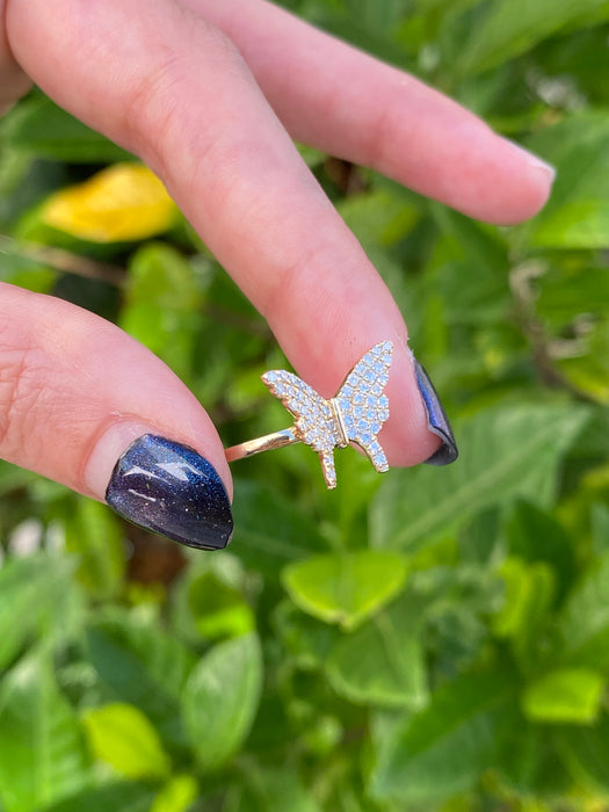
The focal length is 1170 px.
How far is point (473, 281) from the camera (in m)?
0.191
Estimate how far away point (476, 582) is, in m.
0.174
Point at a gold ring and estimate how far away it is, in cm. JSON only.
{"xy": [331, 414], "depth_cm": 13.2}
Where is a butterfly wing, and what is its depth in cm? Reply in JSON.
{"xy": [367, 401], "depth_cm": 13.2}
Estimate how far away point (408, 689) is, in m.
0.159
